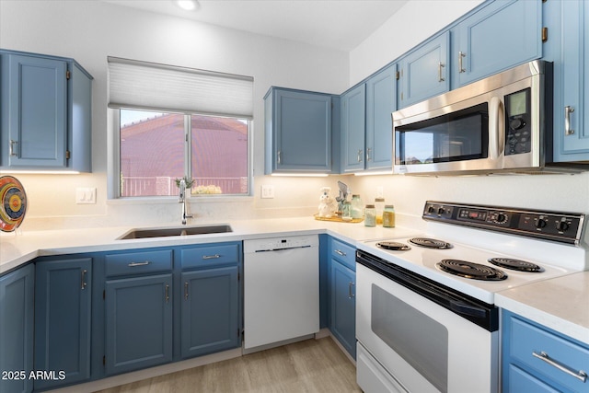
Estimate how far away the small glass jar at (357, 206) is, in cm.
252.9
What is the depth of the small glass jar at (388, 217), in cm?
213.9
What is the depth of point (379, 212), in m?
2.363
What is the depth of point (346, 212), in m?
2.532
